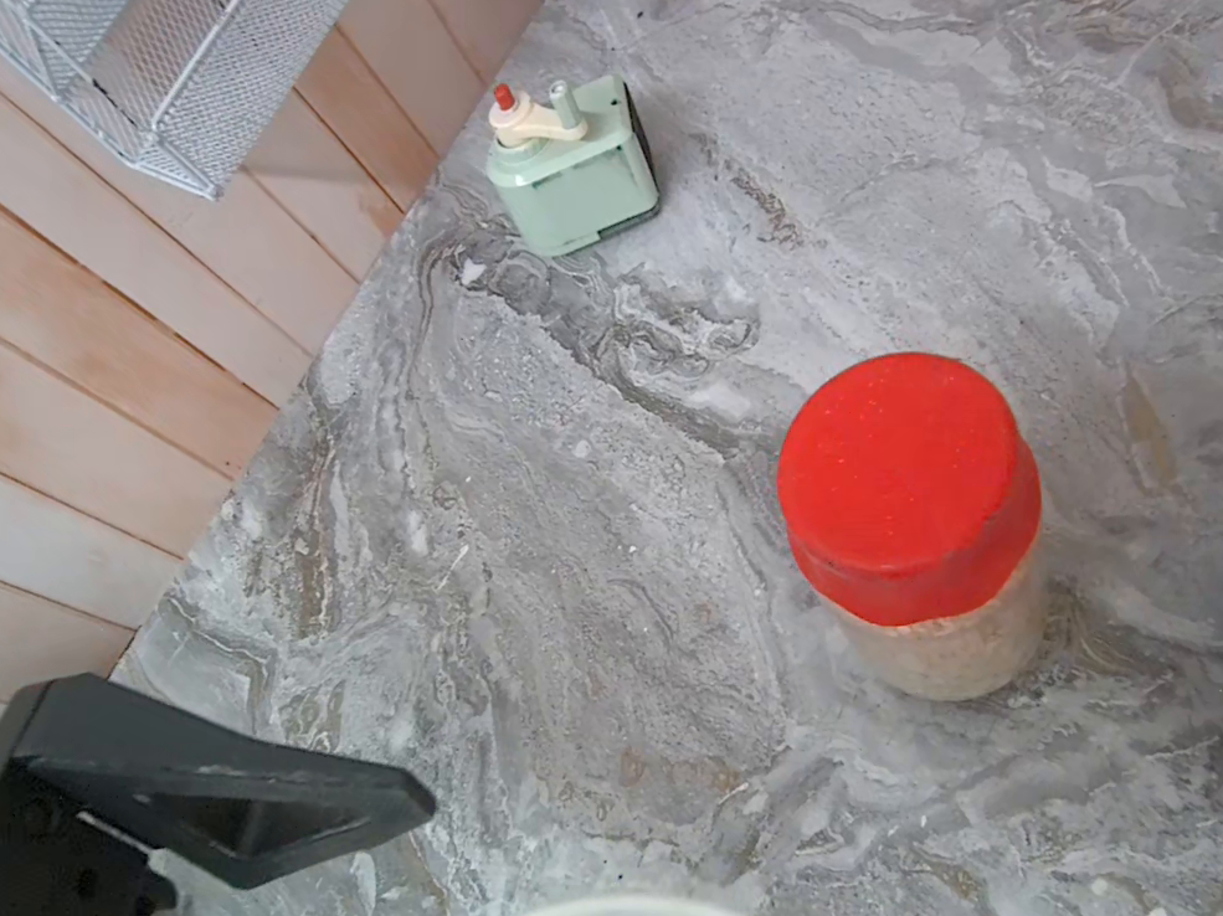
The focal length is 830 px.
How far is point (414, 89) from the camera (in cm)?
65.6
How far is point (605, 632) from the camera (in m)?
0.41
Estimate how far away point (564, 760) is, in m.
0.39
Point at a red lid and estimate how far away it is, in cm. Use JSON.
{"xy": [903, 479], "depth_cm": 22.5}
